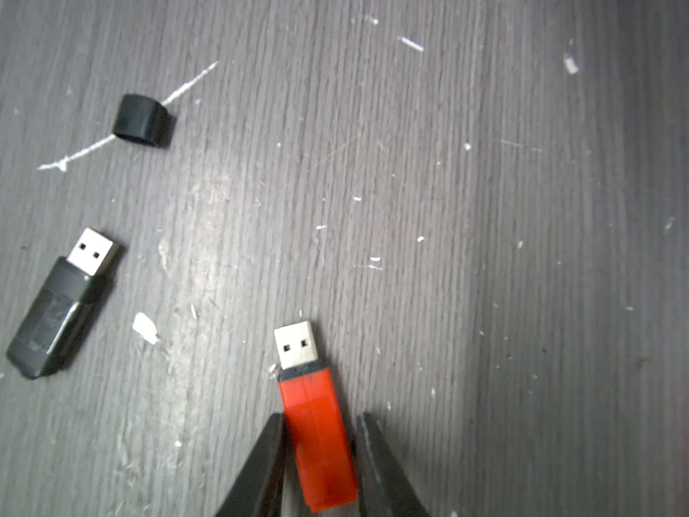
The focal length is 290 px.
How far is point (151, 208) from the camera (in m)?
0.110
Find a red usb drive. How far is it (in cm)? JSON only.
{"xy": [313, 402], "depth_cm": 9.1}
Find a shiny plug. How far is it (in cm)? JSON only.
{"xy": [297, 343], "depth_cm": 9.7}
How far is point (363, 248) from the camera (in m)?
0.103
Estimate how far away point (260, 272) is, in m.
0.105
